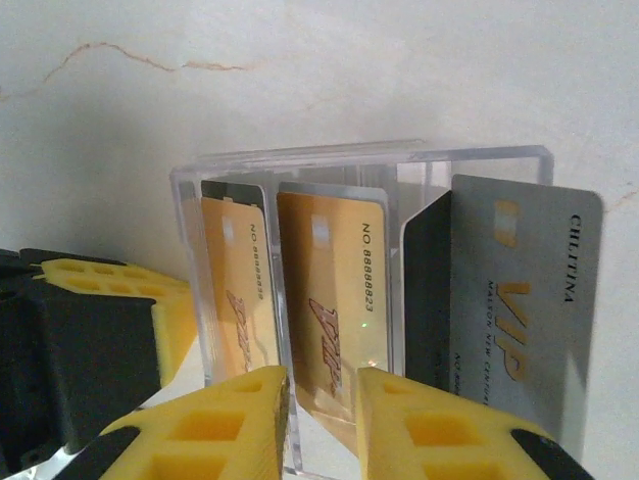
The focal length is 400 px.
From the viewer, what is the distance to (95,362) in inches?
5.08

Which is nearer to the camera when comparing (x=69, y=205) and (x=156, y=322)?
(x=156, y=322)

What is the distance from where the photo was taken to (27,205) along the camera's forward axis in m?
0.186

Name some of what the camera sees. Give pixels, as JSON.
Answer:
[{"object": "credit cards", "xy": [331, 292]}]

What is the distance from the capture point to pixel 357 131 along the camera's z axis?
15.1 cm

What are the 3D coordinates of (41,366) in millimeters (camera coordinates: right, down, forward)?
(-87, 39, 123)

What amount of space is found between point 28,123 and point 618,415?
0.277 meters

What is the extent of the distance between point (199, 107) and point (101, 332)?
91 millimetres

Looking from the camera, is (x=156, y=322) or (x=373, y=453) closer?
(x=373, y=453)

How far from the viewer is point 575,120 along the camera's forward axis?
136mm

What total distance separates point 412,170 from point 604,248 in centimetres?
7.5

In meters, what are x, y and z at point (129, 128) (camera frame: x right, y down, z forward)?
(-0.080, -0.047, 0.167)

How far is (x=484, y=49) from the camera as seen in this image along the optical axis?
13.6cm

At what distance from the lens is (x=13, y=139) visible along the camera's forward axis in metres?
0.178

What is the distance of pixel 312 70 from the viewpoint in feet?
0.486

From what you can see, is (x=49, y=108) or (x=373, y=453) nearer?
(x=373, y=453)

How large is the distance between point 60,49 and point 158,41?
0.045 meters

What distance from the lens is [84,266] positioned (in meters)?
0.159
